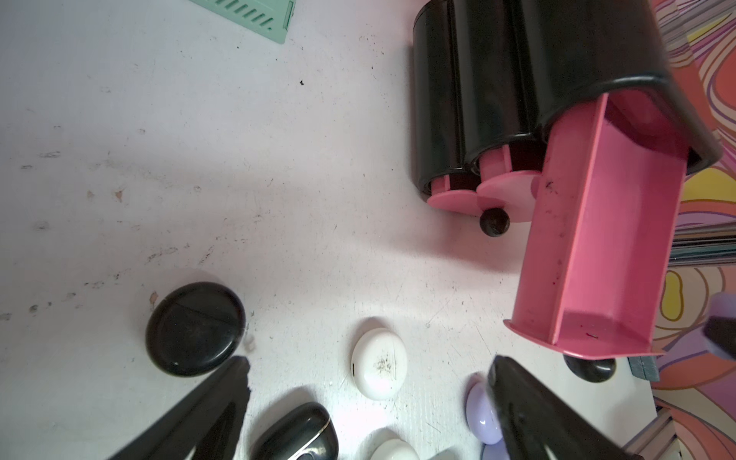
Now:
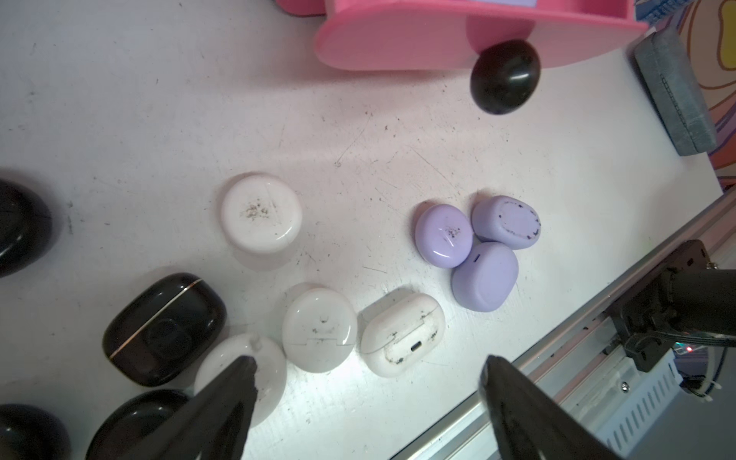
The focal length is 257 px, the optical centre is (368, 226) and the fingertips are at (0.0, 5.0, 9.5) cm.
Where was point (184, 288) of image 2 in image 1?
[323, 424]
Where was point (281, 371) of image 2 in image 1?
out of view
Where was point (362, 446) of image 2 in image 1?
out of view
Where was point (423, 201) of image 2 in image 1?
[474, 371]
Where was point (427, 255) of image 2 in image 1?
[472, 423]
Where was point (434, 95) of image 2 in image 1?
[495, 284]
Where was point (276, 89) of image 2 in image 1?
[404, 253]
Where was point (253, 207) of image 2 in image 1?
[383, 361]
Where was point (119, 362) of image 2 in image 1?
out of view
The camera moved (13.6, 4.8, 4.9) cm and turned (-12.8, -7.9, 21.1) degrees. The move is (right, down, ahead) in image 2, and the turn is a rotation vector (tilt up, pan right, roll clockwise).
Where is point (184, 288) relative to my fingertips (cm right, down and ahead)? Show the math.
In image 1: (323, 424)
Lens distortion: small
With the camera's turn undone = (323, 424) rotated by (12.8, 7.9, -21.1) degrees = (417, 343)
Shift in x = 417 − 184 = 233 px
Pixels from centre = 417 − 368 = 49 px
Depth = (focal length × move right − pixels from centre × move ahead) / shift = (257 × 13.6 − 49 × 4.9) / 233 = (3495.2 − 240.1) / 233 = 3255.1 / 233 = 14.0 cm
Right of the camera ≈ -10.0 cm
Down from the camera ≈ 3.2 cm
From the fingertips = (right, down, depth) − fingertips = (-10.0, 3.2, 14.0) − (0.0, 5.0, 9.5) = (-10.0, -1.8, 4.5) cm
Would the fingertips close on that exact spot? no
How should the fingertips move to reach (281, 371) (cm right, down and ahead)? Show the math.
In image 1: out of view, so can't triangulate
Depth ≈ 15.6 cm
Right of the camera ≈ -5.3 cm
Down from the camera ≈ 8.2 cm
From the fingertips = (right, down, depth) − fingertips = (-5.3, 8.2, 15.6) − (0.0, 5.0, 9.5) = (-5.3, 3.2, 6.1) cm
Would the fingertips close on that exact spot? no
